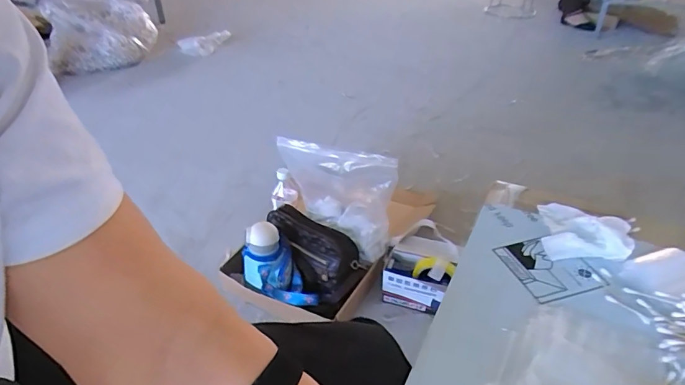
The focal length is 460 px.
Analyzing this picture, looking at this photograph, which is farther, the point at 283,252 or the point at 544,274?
the point at 283,252

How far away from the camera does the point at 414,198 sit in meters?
1.39

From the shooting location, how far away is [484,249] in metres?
0.56

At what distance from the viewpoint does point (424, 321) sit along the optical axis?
1.04 meters

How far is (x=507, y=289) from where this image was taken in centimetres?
50.0

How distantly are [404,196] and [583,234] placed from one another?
856mm

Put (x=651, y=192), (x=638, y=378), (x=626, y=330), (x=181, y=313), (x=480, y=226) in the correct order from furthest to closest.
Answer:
(x=651, y=192)
(x=480, y=226)
(x=626, y=330)
(x=638, y=378)
(x=181, y=313)

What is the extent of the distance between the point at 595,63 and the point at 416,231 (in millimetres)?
1678

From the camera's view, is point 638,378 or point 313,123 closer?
point 638,378

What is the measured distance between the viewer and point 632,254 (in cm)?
52.9

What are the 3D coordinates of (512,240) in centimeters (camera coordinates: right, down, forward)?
(21.0, 5.9, 56.8)

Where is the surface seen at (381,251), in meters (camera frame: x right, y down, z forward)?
(0.092, 0.139, 1.086)

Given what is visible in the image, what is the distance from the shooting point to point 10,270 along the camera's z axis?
0.649 ft

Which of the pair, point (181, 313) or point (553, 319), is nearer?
point (181, 313)

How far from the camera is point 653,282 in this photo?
0.49 metres

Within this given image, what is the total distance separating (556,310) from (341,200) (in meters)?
0.67

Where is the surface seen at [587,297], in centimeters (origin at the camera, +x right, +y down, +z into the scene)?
(26.2, 11.3, 49.1)

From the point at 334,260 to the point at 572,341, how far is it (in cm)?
62.5

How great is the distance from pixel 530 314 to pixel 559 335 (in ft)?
0.11

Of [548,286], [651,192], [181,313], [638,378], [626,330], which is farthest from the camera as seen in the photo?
[651,192]

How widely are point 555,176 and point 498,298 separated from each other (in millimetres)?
1466

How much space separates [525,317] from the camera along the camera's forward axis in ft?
1.52

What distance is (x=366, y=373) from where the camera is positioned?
413 mm
